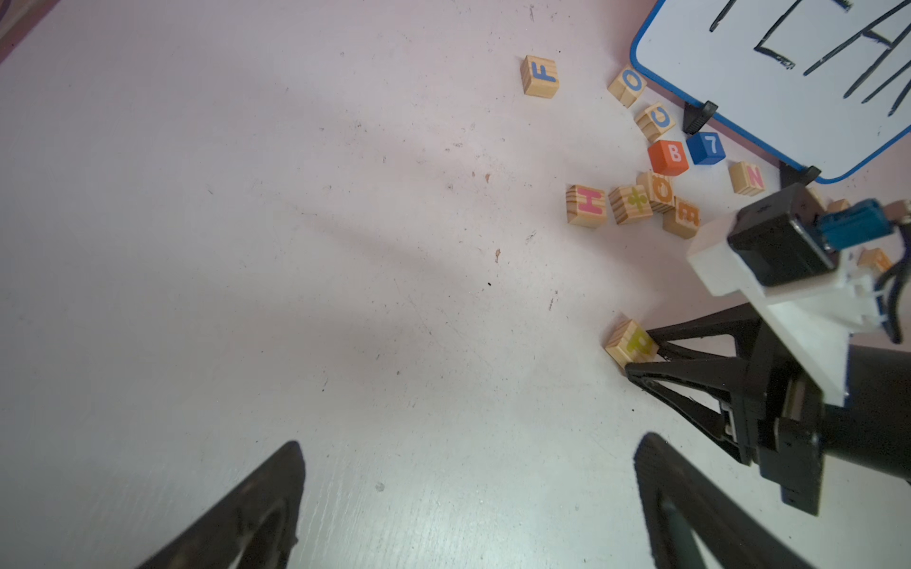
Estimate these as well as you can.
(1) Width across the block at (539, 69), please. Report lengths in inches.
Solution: That'd be about 1.4 inches.
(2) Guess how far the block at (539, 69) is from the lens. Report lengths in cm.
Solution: 29.1 centimetres, roughly.
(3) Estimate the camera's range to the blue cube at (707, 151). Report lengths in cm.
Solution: About 33.3 centimetres from the camera.
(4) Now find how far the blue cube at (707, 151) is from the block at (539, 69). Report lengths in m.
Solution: The distance is about 0.199 metres.
